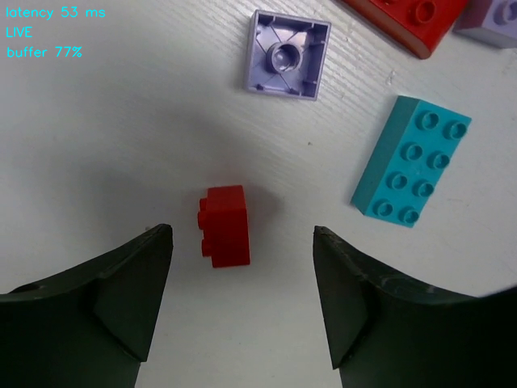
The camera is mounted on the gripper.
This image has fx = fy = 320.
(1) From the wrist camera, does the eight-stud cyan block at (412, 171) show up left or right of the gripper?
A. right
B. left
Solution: A.
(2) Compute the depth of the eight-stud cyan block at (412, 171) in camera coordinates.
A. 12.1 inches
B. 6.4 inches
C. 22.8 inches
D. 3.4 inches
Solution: B.
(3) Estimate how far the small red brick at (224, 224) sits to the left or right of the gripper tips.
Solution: 0.3 inches to the left
